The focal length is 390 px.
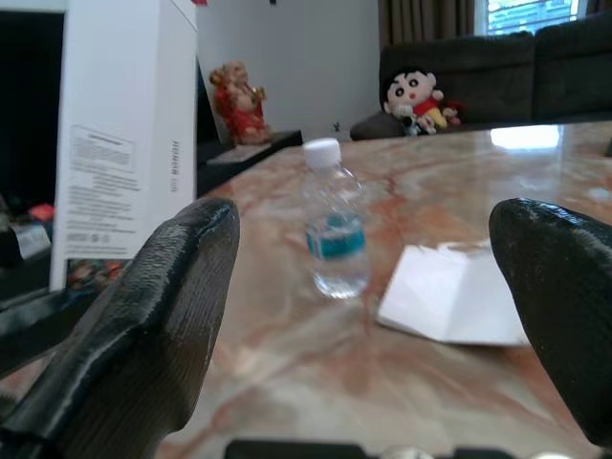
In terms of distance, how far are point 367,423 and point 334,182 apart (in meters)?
0.17

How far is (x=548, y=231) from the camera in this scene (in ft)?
0.25

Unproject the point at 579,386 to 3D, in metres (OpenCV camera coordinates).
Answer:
(0.050, 0.030, 0.070)

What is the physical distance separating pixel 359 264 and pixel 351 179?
0.231 feet

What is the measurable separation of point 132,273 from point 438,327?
0.25 m

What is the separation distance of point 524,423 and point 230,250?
0.645 ft

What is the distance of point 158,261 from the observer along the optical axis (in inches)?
2.49

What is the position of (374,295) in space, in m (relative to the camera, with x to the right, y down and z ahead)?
(0.059, 0.062, 0.327)

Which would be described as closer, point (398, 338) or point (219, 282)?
point (219, 282)

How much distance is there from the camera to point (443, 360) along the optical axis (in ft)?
0.82

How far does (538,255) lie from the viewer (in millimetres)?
80

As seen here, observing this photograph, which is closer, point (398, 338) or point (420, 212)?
point (398, 338)

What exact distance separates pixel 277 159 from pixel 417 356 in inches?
26.07

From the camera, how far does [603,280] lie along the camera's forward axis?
62mm

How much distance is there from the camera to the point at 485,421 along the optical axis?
20.5cm

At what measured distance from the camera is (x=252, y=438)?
0.722ft

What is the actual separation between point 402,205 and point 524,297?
0.42 meters

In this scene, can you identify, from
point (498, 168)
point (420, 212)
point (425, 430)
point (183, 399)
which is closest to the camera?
point (183, 399)

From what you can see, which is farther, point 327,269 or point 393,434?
point 327,269

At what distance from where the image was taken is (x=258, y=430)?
22.4 cm

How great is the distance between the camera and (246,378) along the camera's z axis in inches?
10.42

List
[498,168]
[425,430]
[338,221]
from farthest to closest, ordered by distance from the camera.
[498,168], [338,221], [425,430]

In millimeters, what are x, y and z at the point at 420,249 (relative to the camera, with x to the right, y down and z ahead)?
(100, 23, 335)
